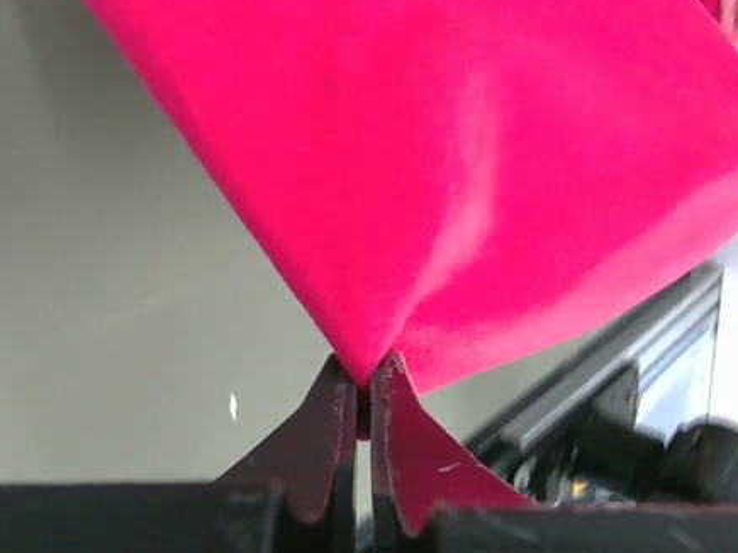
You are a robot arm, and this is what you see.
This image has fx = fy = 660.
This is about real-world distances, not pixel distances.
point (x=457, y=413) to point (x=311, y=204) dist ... 32 centimetres.
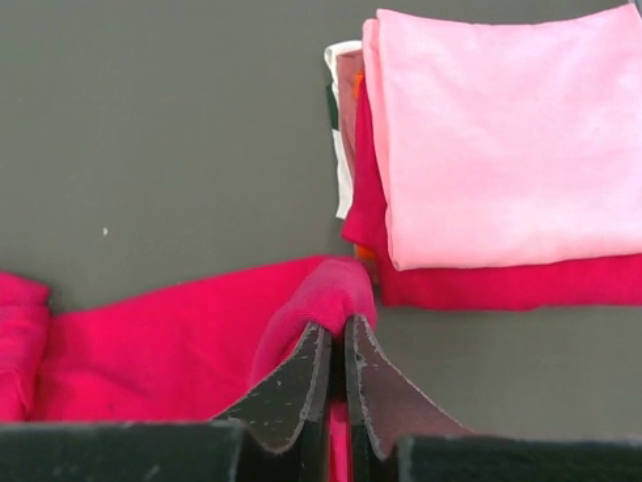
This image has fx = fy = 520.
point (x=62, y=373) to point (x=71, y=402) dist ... 2 centimetres.
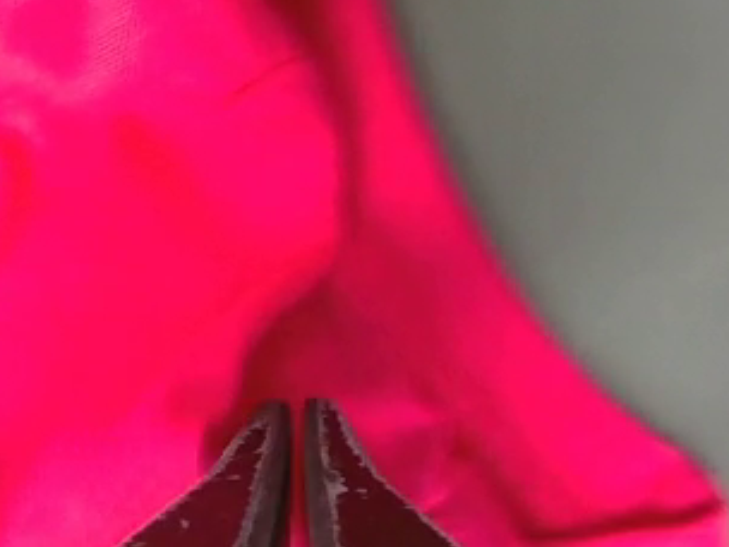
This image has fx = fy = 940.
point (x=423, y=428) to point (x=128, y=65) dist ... 7 centimetres.
